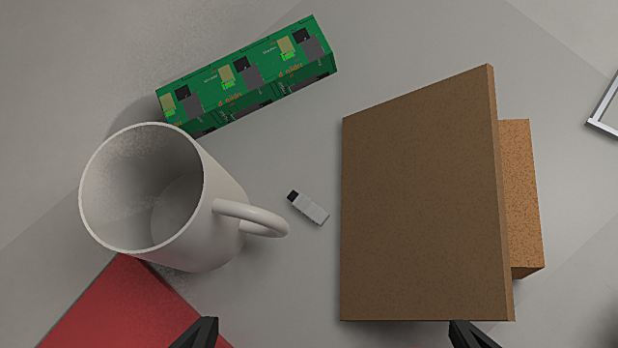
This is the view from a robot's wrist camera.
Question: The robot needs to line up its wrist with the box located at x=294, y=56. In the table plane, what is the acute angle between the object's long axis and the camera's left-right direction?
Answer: 23 deg

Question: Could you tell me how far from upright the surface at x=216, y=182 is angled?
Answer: 0 deg

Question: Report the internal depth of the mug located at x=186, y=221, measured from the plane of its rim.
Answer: 91 mm

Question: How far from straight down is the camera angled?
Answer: 20 deg

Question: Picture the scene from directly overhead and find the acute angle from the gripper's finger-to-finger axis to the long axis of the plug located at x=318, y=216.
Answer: 38 deg

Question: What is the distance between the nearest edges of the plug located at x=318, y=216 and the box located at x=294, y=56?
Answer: 77 mm

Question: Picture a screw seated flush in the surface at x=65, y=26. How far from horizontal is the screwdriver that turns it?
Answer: 90 deg

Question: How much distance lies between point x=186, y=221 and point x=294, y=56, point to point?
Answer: 152 mm

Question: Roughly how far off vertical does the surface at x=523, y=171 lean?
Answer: 90 deg

